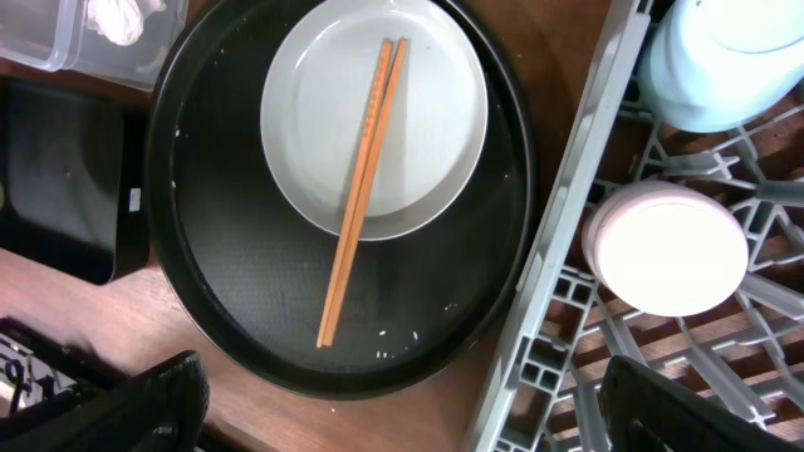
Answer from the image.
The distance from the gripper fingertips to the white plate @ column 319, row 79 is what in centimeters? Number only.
29.5
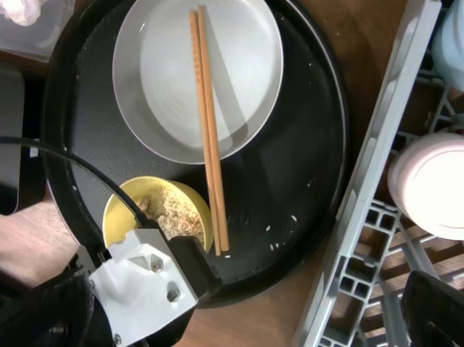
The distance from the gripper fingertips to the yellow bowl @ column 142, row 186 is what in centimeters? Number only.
26.6
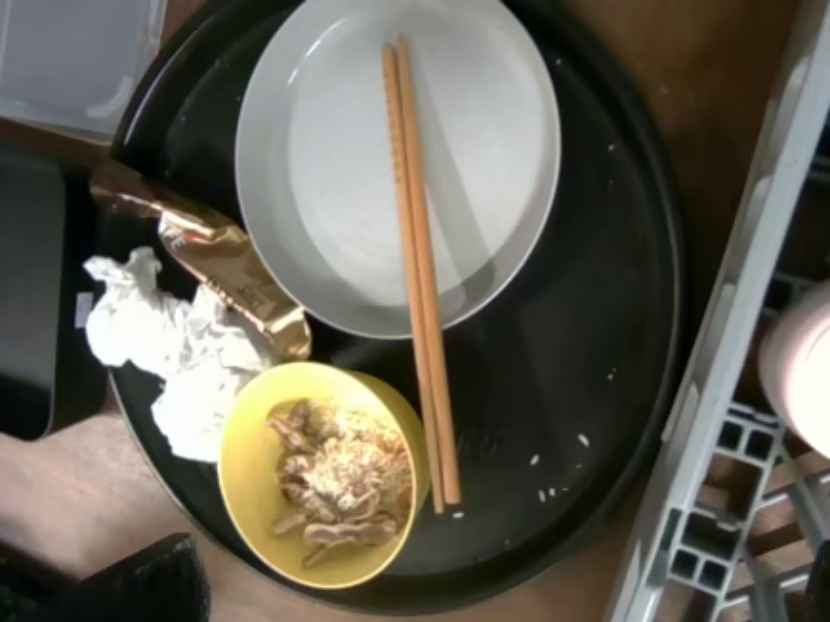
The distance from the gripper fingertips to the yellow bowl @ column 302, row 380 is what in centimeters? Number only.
26.9
